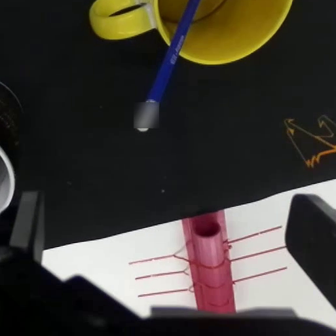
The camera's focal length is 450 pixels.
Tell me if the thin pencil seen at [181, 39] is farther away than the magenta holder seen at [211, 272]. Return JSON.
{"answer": false}
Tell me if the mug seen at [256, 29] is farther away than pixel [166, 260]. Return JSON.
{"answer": false}
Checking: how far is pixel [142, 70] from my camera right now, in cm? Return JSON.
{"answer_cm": 38.1}
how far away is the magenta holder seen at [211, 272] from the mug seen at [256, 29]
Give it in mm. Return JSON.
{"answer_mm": 276}
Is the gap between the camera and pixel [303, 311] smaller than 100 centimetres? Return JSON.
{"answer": true}
